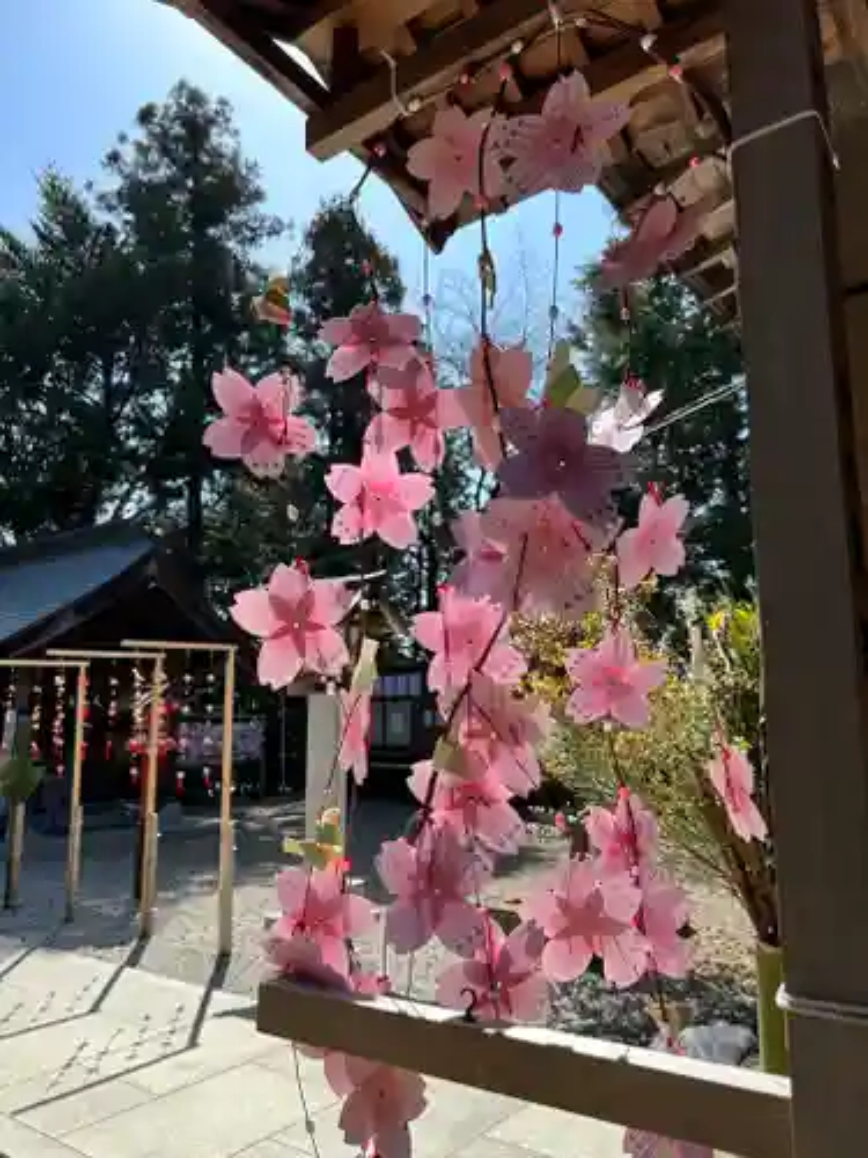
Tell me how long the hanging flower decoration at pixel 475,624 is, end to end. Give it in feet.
3.2 ft
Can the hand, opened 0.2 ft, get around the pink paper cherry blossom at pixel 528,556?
No
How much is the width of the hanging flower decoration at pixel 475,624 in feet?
1.3 ft
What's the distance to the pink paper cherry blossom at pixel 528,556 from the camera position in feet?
4.0 ft
